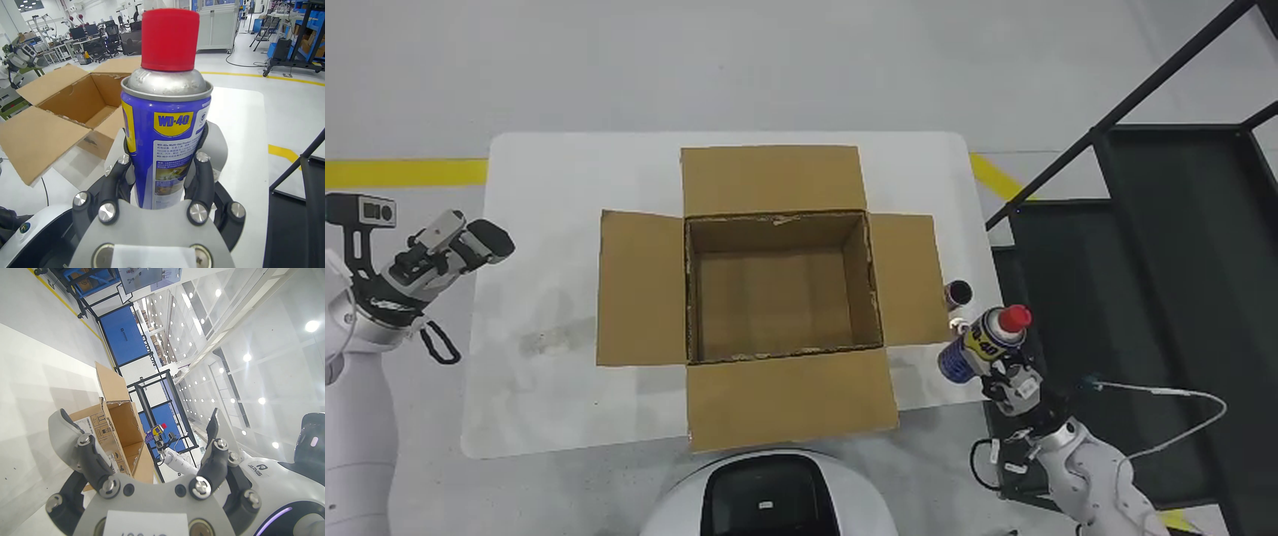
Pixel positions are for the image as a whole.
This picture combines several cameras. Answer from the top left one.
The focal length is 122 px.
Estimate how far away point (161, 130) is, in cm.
7.2
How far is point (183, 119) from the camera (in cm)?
6.9
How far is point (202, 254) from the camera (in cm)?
4.4
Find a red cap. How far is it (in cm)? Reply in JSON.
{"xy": [170, 40], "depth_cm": 6.0}
